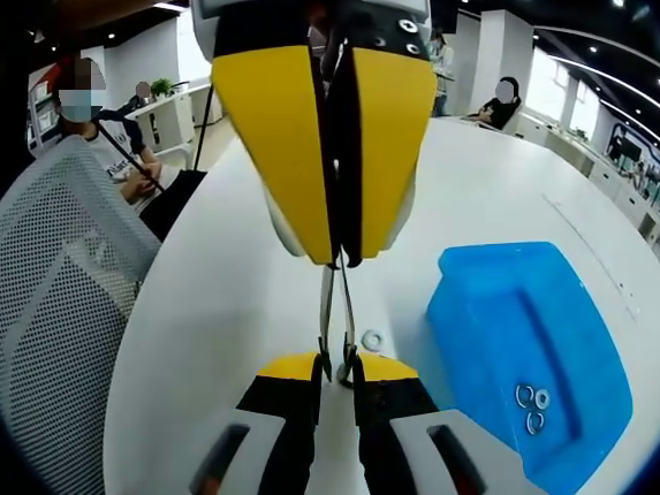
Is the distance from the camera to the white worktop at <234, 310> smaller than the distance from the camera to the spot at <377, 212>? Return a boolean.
False
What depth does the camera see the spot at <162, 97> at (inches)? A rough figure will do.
The camera is 95 inches from the spot at <162, 97>.
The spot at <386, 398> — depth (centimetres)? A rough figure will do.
It's 7 centimetres away.
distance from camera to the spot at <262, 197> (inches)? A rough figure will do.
Roughly 11 inches.
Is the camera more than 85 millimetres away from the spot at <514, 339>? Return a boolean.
True
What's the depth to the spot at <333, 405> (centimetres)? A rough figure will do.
Depth: 12 centimetres.
